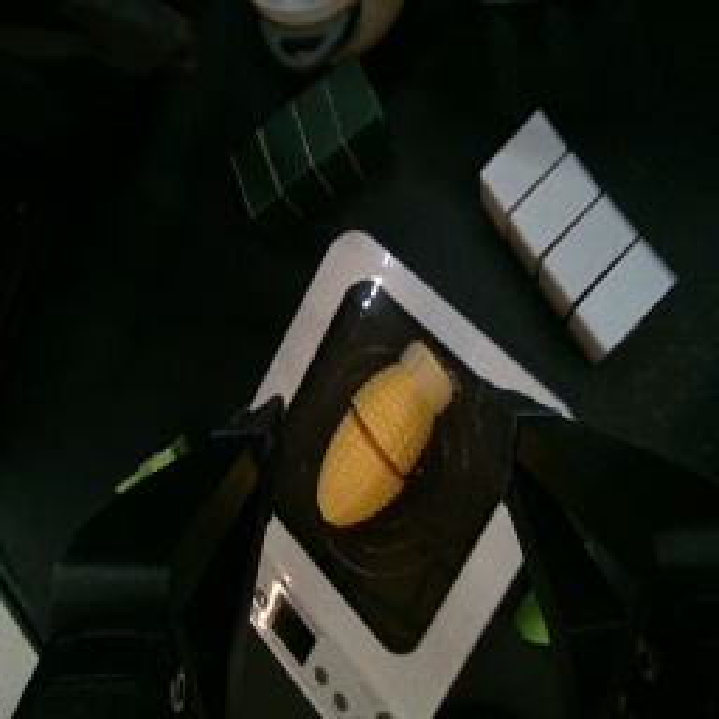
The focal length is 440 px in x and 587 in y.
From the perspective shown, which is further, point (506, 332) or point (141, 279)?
point (141, 279)

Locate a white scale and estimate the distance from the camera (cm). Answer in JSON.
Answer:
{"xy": [391, 577], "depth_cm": 26.6}

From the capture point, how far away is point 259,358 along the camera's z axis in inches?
12.02

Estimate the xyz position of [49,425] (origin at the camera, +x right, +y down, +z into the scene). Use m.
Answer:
(-0.255, 0.042, 0.356)

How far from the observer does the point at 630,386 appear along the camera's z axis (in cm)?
23.8

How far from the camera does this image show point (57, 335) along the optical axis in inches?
14.19

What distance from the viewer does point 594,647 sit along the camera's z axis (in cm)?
10.0

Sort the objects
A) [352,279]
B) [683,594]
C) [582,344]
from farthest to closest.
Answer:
1. [352,279]
2. [582,344]
3. [683,594]

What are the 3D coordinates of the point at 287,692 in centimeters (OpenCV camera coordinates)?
(-4.8, 16.2, 28.3)

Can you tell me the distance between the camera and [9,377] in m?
0.359

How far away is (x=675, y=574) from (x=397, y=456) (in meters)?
0.168

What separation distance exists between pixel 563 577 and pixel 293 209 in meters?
0.224

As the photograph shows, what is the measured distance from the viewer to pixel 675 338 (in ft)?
0.764

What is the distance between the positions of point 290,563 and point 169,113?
27.4cm

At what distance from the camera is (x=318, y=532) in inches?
11.13

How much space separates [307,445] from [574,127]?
0.219 metres

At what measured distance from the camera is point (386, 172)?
0.291 meters
